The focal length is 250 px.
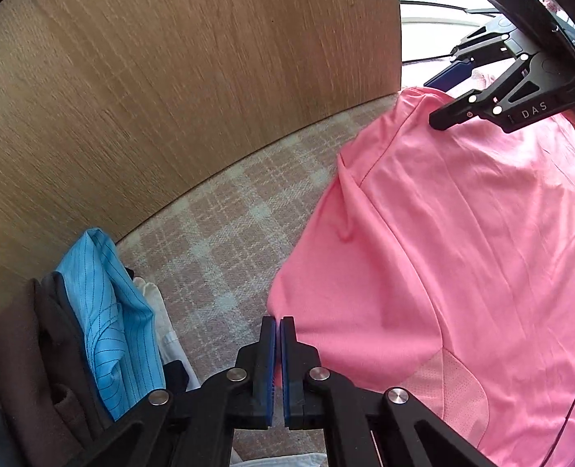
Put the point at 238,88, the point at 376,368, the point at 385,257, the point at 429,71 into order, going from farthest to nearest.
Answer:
the point at 429,71
the point at 238,88
the point at 385,257
the point at 376,368

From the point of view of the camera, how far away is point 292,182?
0.600 ft

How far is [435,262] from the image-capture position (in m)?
0.147

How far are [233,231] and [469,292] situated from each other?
174 millimetres

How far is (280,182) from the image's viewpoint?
0.184 metres

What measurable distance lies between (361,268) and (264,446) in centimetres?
13.7

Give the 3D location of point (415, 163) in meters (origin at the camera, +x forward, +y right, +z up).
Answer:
(0.177, 0.102, 0.058)

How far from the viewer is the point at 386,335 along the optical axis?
132mm

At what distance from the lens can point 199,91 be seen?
163mm

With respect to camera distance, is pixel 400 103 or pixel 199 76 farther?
pixel 400 103

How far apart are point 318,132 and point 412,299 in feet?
0.481

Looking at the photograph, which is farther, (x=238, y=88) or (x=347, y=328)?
(x=238, y=88)

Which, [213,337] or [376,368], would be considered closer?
[376,368]

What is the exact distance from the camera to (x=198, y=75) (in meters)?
0.152

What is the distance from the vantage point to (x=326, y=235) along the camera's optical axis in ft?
0.539

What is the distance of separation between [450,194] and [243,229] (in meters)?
0.162

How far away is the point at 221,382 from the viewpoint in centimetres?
6.7

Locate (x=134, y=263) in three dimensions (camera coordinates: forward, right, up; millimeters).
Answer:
(179, -126, -22)

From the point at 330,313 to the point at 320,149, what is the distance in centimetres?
12.4

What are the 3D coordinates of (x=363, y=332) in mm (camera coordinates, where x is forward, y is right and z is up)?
(135, 45, -57)

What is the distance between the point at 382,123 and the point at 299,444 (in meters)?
0.253

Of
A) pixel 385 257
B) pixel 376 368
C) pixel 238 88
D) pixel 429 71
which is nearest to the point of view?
pixel 376 368

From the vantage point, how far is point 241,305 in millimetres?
156
